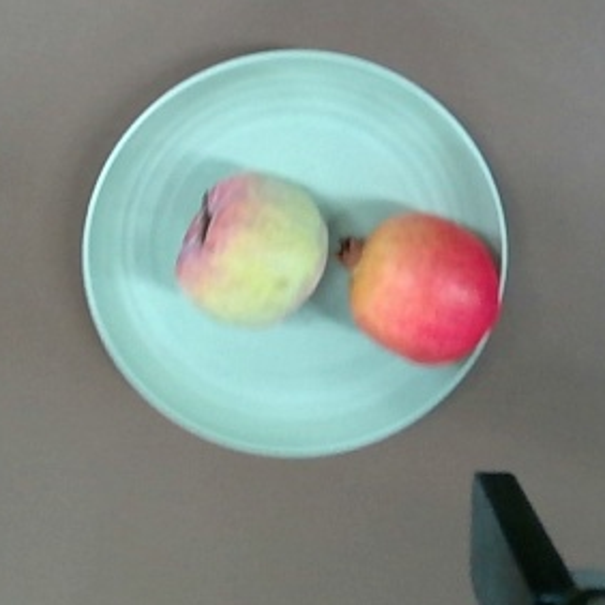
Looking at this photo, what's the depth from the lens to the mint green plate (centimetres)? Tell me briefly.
About 47.5 cm.
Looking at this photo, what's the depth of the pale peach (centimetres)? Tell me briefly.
About 39.4 cm.
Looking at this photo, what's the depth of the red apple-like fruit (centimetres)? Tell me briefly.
About 41.0 cm.
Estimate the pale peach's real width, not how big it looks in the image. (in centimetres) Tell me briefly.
Somewhere near 6.9 cm.
